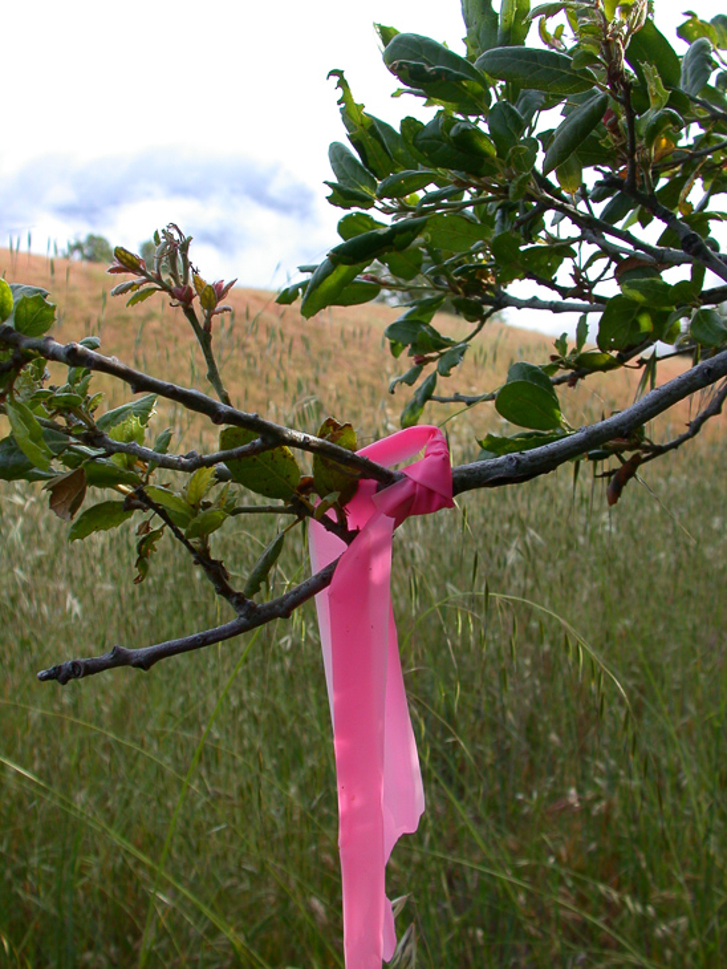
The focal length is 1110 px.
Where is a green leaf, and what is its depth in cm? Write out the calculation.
Position in the image: (535, 69)
Opposite edges: (478, 57), (594, 82)
Size in pixels = √((594 − 478)² + (82 − 57)²) = 119 px
Actual size ≈ 6.4 cm
Depth = focal length × actual size / size in pixels = 1110 × 6.4 / 119 = 59.7 cm
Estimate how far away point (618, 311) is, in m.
0.694
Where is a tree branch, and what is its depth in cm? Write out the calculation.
Position in the image: (197, 639)
Opposite edges: (43, 681), (332, 578)
Size in pixels = √((332 − 43)² + (681 − 578)²) = 307 px
Actual size ≈ 14.3 cm
Depth = focal length × actual size / size in pixels = 1110 × 14.3 / 307 = 51.7 cm
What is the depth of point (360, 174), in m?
0.703
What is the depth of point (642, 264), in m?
0.710
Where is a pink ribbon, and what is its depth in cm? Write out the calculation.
Position in the image: (374, 685)
Opposite edges: (358, 968), (386, 438)
Size in pixels = √((386 − 358)² + (968 − 438)²) = 531 px
Actual size ≈ 29.3 cm
Depth = focal length × actual size / size in pixels = 1110 × 29.3 / 531 = 61.2 cm
